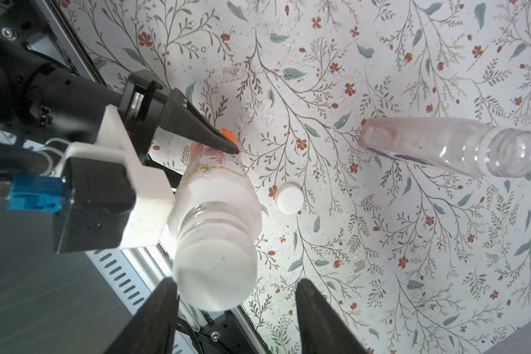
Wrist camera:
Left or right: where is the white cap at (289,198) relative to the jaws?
right
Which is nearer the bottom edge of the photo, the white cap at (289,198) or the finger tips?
the finger tips
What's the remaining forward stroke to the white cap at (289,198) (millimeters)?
203 millimeters
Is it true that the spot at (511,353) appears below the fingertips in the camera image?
yes
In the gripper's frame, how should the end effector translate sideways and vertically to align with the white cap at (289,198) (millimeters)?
73 millimeters to the right; 94 millimeters down
